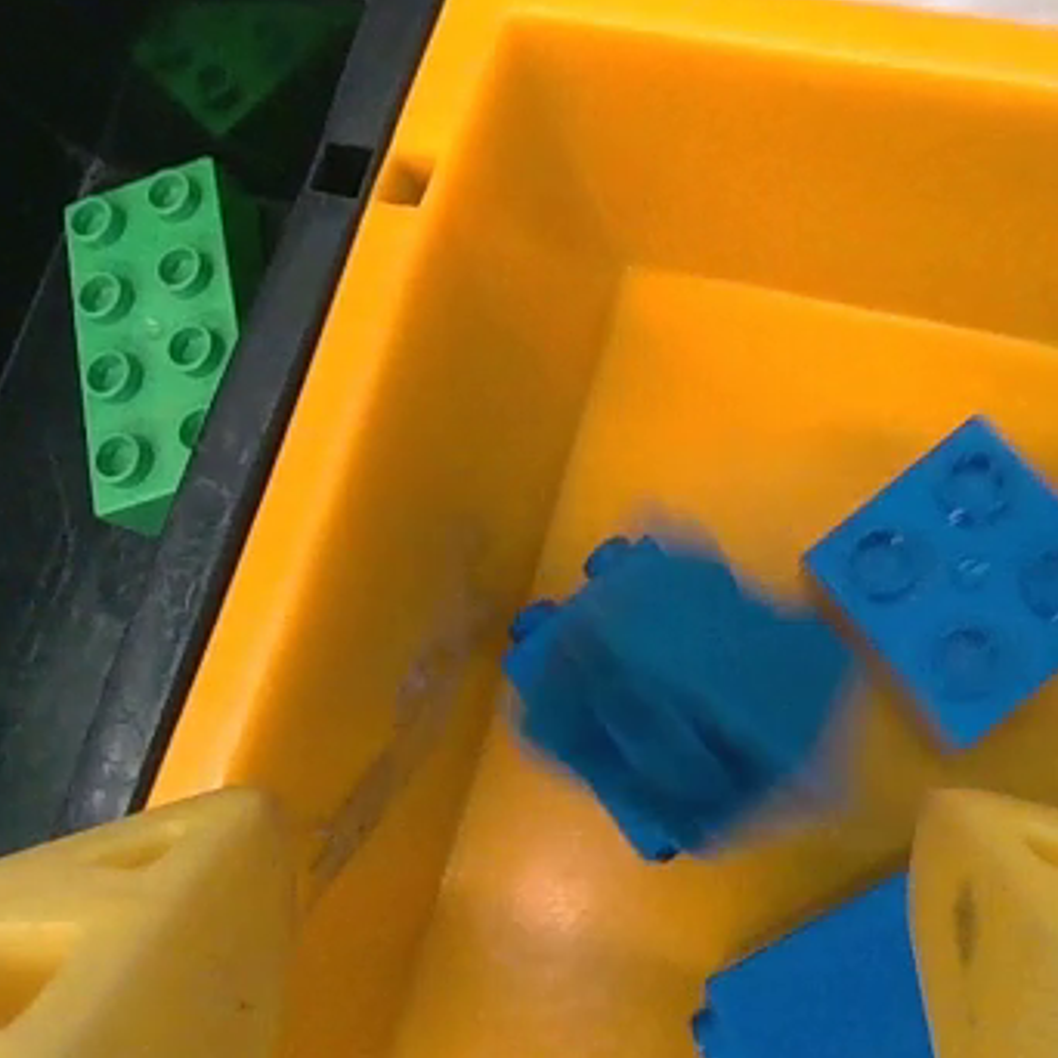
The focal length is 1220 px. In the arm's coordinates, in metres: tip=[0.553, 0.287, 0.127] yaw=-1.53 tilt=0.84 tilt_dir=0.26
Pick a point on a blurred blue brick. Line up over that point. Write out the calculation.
Blurred blue brick: at (679, 691)
Where the gripper would land: (755, 848)
Offset right in the image ≈ -0.005 m
Offset up in the image ≈ 0.020 m
Image right, in the arm's axes = (cos(yaw), sin(yaw)) = (cos(-1.53), sin(-1.53)) = (0.041, -0.999)
Image up, in the arm's axes = (-sin(yaw), cos(yaw)) = (0.999, 0.041)
Move = offset right × image right + offset up × image up = -0.005 × (0.041, -0.999) + 0.020 × (0.999, 0.041) = (0.020, 0.006) m
Goal = tip + move = (0.553, 0.287) + (0.020, 0.006) = (0.573, 0.293) m
Length of the move = √(0.020² + 0.006²) = 0.021 m
Lined up before the move (within 0.02 m)? 0.021 ≥ 0.02, so no
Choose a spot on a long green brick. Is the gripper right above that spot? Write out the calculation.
Long green brick: at (156, 341)
Where the gripper would land: (755, 848)
Offset right in the image ≈ -0.101 m
Offset up in the image ≈ 0.086 m
Image right, in the arm's axes = (cos(yaw), sin(yaw)) = (cos(-1.53), sin(-1.53)) = (0.041, -0.999)
Image up, in the arm's axes = (-sin(yaw), cos(yaw)) = (0.999, 0.041)
Move = offset right × image right + offset up × image up = -0.101 × (0.041, -0.999) + 0.086 × (0.999, 0.041) = (0.082, 0.104) m
Goal = tip + move = (0.553, 0.287) + (0.082, 0.104) = (0.635, 0.391) m
Length of the move = √(0.082² + 0.104²) = 0.132 m
Lined up (within 0.02 m)? 0.132 ≥ 0.02, so no
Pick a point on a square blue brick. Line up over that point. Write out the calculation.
Square blue brick: at (972, 580)
Where the gripper would land: (755, 848)
Offset right in the image ≈ 0.034 m
Offset up in the image ≈ 0.033 m
Image right, in the arm's axes = (cos(yaw), sin(yaw)) = (cos(-1.53), sin(-1.53)) = (0.041, -0.999)
Image up, in the arm's axes = (-sin(yaw), cos(yaw)) = (0.999, 0.041)
Move = offset right × image right + offset up × image up = 0.034 × (0.041, -0.999) + 0.033 × (0.999, 0.041) = (0.034, -0.033) m
Goal = tip + move = (0.553, 0.287) + (0.034, -0.033) = (0.587, 0.254) m
Length of the move = √(0.034² + (-0.033)²) = 0.047 m
Lined up before the move (within 0.02 m)? 0.047 ≥ 0.02, so no
